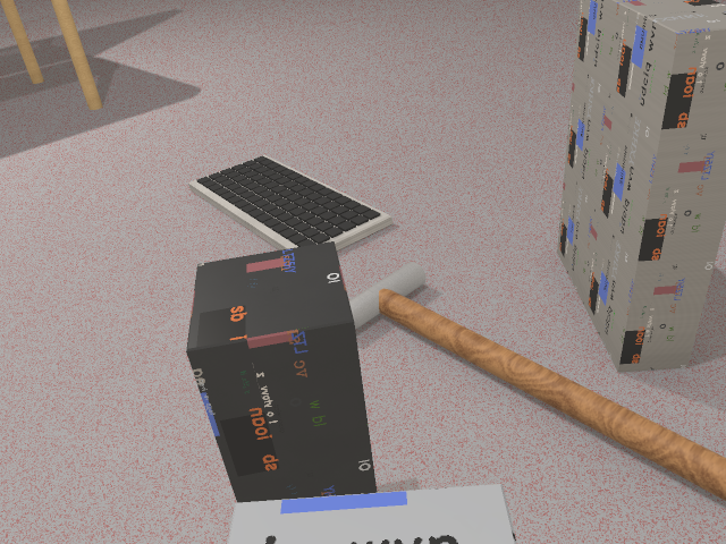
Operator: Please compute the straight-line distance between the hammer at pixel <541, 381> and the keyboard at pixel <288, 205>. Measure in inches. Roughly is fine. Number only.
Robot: 17
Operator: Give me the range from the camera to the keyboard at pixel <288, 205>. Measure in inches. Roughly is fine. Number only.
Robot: 30
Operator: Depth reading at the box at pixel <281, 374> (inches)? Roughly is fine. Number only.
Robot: 10
